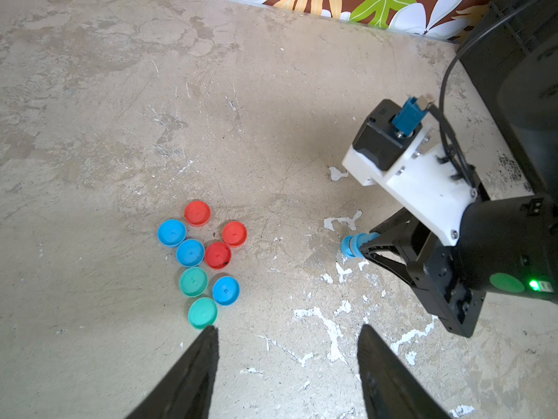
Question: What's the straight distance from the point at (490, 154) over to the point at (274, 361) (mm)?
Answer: 517 millimeters.

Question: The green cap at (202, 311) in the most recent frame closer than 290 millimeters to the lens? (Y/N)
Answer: Y.

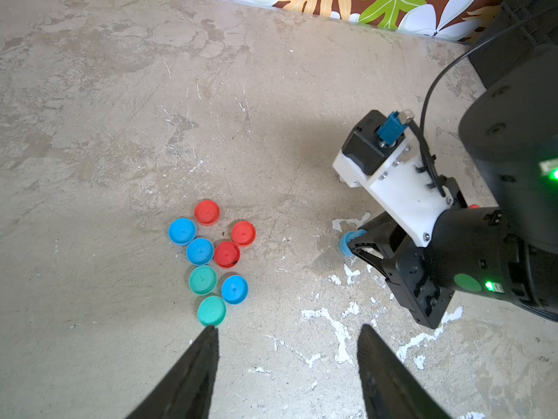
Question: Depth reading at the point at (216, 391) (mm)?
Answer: 211 millimeters.

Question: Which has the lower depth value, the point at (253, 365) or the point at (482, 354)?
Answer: The point at (253, 365).

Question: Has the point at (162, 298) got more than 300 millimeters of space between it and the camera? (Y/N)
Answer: N.

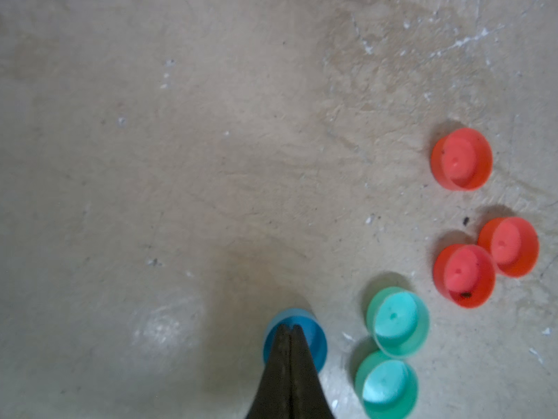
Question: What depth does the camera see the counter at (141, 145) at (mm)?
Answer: 95 millimeters.

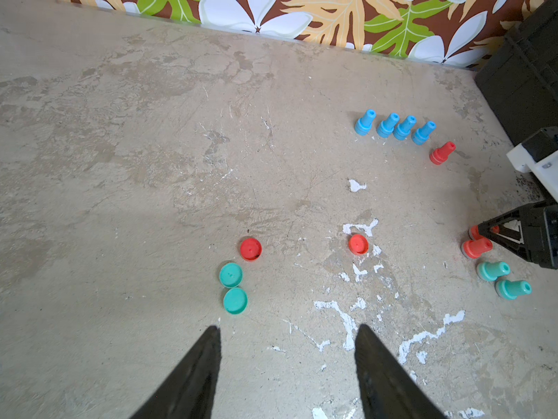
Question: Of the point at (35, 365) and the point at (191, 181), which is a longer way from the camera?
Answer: The point at (191, 181).

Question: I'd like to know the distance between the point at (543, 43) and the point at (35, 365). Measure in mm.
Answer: 878 millimeters.

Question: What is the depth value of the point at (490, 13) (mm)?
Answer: 511 millimeters.

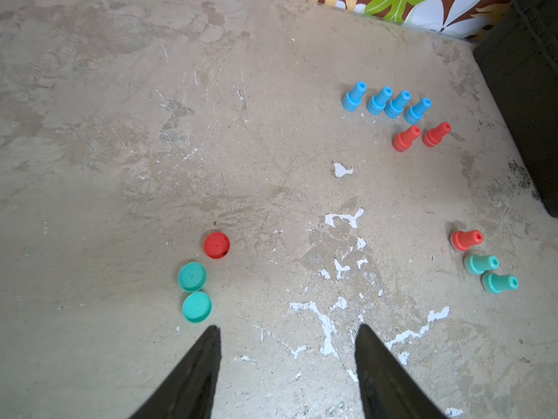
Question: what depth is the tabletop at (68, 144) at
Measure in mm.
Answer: 251 millimeters.

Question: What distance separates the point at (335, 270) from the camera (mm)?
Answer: 277 millimeters.

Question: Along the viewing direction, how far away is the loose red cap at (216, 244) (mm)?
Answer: 250 millimeters.

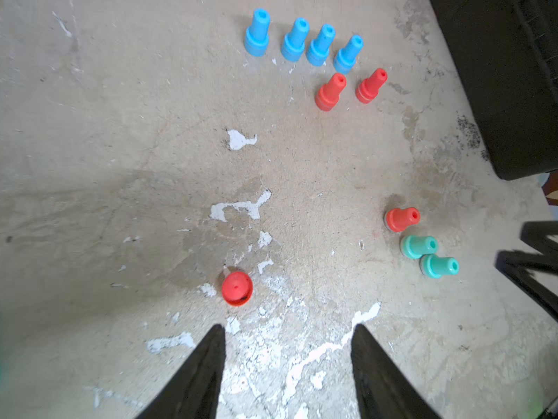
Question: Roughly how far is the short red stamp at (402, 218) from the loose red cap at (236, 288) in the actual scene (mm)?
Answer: 187 millimeters.

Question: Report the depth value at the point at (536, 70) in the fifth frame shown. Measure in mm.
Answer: 406 millimeters.

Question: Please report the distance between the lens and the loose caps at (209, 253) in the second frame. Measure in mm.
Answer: 245 millimeters.

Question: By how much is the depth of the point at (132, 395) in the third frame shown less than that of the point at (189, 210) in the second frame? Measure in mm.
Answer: 167 millimeters.

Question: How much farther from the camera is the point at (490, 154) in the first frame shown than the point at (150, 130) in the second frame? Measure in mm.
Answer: 147 millimeters.

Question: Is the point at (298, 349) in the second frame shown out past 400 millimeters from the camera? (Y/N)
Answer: N.

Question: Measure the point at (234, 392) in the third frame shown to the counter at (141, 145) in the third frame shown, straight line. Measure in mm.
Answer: 100 millimeters.

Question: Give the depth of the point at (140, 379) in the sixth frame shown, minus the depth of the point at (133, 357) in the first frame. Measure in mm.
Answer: -32 millimeters.

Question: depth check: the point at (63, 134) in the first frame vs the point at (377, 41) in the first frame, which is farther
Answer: The point at (377, 41) in the first frame.

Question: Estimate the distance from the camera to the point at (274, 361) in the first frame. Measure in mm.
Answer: 230 millimeters.

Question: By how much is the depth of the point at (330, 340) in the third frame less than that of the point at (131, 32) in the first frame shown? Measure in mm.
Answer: 226 millimeters.

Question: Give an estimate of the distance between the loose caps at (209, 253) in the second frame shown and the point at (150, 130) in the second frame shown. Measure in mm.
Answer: 158 millimeters.

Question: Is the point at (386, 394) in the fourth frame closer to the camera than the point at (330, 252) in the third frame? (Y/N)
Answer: Y.

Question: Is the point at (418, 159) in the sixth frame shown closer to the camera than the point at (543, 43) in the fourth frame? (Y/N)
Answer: Y.

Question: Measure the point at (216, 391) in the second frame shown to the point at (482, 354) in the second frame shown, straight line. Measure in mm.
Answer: 311 millimeters.

